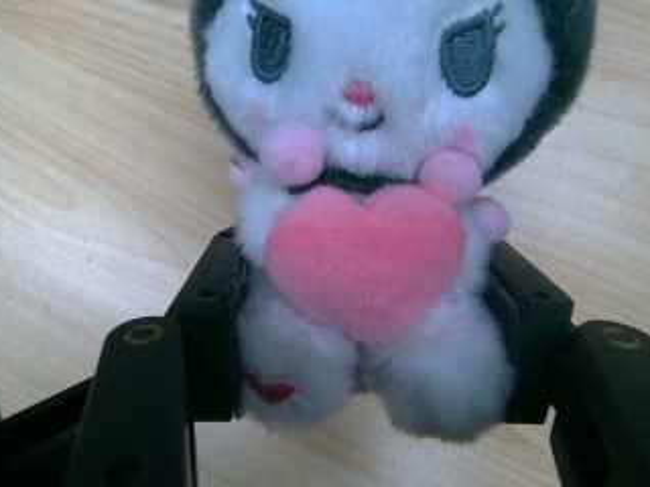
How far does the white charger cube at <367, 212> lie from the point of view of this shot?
no white charger cube in view

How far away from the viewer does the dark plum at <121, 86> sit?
can't see any dark plum

Give the pixel coordinates of a small plush toy.
<366, 203>

